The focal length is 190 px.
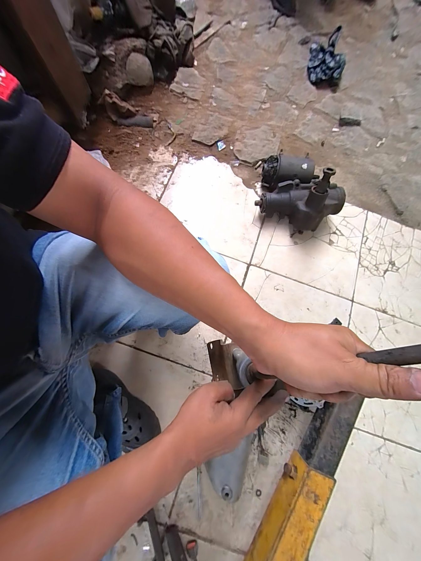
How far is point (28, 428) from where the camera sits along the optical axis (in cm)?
25.8

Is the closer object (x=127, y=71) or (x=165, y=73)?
(x=127, y=71)

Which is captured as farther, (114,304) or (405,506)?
(405,506)

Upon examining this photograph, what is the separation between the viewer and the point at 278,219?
2.384 ft

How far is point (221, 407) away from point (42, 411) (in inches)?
10.12

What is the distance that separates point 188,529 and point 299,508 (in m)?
0.332

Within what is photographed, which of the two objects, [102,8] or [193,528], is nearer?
[193,528]

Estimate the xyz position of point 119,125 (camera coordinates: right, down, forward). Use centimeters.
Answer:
(-34.0, -58.2, 72.9)

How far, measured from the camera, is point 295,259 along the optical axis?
72.1cm

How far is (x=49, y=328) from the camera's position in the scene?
28.2 centimetres

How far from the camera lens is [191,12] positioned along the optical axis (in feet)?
2.594

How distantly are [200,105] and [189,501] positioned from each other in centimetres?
135.1

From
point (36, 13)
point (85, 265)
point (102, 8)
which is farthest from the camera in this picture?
point (102, 8)

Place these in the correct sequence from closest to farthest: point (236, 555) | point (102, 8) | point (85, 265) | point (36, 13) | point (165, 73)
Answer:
point (85, 265) → point (36, 13) → point (236, 555) → point (102, 8) → point (165, 73)

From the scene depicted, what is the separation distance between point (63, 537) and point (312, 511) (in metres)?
0.512

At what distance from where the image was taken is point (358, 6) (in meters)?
0.842

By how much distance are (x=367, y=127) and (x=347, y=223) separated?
421 millimetres

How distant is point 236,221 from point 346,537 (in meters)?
0.990

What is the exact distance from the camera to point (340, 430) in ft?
1.514

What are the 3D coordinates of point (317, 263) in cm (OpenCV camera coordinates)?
(39.4, -6.3, 71.8)

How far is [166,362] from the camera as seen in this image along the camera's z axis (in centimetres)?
62.1

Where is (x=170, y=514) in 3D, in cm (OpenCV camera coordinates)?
(-10.8, 63.6, 52.9)

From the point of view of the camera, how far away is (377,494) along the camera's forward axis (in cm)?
55.7
